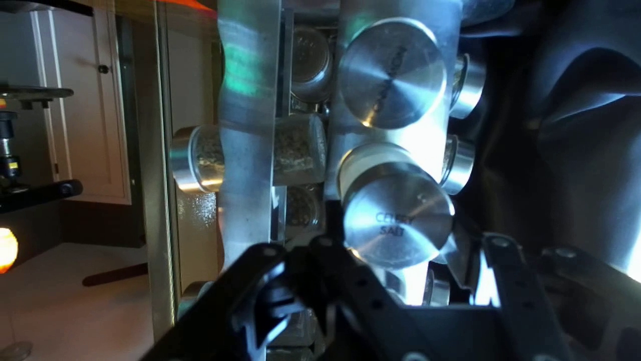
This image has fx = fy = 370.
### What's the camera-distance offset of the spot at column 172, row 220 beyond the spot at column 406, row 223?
0.717m

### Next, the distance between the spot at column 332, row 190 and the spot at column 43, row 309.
2.896m

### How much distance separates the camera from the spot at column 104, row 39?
3.047m

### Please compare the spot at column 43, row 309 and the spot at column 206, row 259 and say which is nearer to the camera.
the spot at column 206, row 259

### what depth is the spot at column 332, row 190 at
0.217m

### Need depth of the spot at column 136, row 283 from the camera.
2.615m

